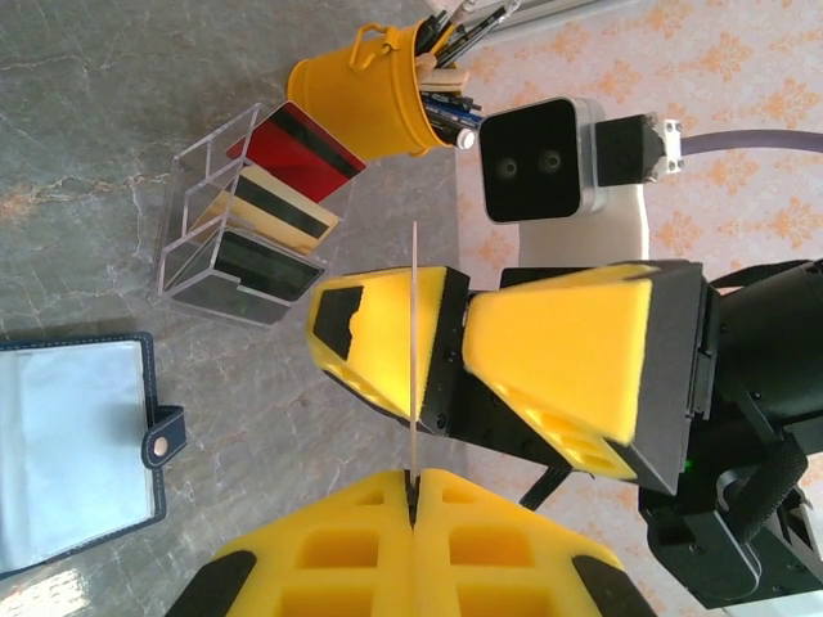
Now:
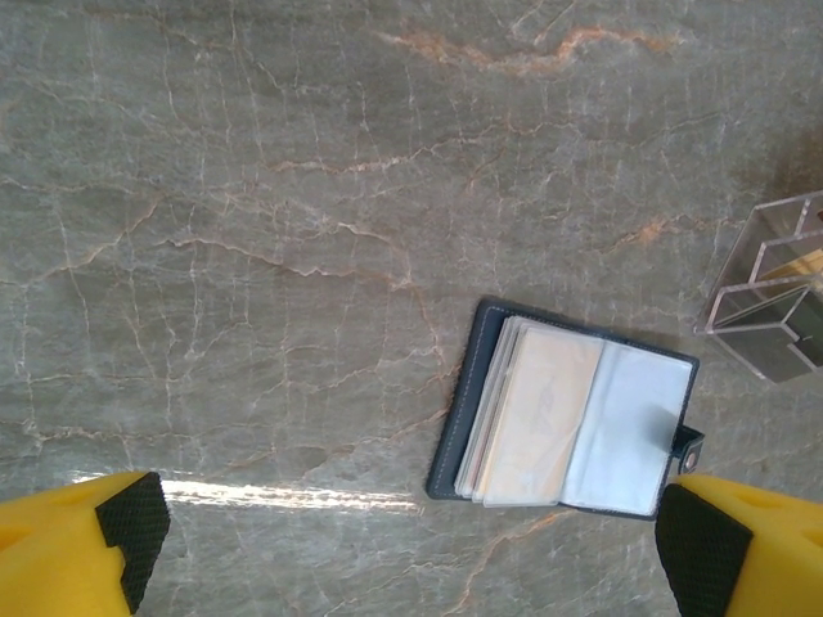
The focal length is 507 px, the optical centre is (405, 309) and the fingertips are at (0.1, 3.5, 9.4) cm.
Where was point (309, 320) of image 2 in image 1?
out of view
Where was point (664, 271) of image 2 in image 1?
[67, 248]
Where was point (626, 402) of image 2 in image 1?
[60, 414]
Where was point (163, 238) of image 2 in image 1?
out of view
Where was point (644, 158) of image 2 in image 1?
out of view
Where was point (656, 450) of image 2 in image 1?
[128, 449]
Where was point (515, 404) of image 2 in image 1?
out of view
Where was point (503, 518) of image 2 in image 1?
out of view
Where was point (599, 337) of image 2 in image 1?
out of view
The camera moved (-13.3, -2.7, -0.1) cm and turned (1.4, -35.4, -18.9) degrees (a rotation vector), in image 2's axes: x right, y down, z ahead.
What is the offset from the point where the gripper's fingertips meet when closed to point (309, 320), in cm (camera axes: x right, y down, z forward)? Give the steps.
Same point in image 1: out of view, so can't triangulate
Estimated depth ~ 21.4 cm
Right of the camera = (x - centre x) * depth / focal length = (309 - 405) * 21.4 / 507 = -4.1 cm
Down from the camera = (y - centre y) * depth / focal length = (320 - 309) * 21.4 / 507 = 0.5 cm
Offset = (right, down, depth) - fingertips = (-4.1, 0.5, 21.4) - (0.1, 3.5, 9.4) = (-4.2, -3.0, 12.0) cm
Is that point where the fingertips would close? no
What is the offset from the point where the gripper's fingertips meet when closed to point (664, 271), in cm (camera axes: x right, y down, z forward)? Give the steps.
Same point in image 1: (67, 248)
Lens distortion: small
With the camera's turn undone = (67, 248) rotated by (-1.4, 35.4, 18.9) degrees = (444, 227)
Parallax in x = 444 - 664 = -220 px
Pixels from centre = 444 - 405 = 39 px
Depth = (focal length * move right - pixels from centre * move ahead) / parallax = (507 * (-13.3) - 39 * (-0.1)) / (-220) = (-6743.1 - (-3.9)) / (-220) = -6739.2 / (-220) = 30.6 cm
Right of the camera = (x - centre x) * depth / focal length = (664 - 405) * 30.6 / 507 = 15.6 cm
Down from the camera = (y - centre y) * depth / focal length = (271 - 309) * 30.6 / 507 = -2.3 cm
Offset = (right, down, depth) - fingertips = (15.6, -2.3, 30.6) - (0.1, 3.5, 9.4) = (15.5, -5.8, 21.2) cm
Is that point where the fingertips would close? no
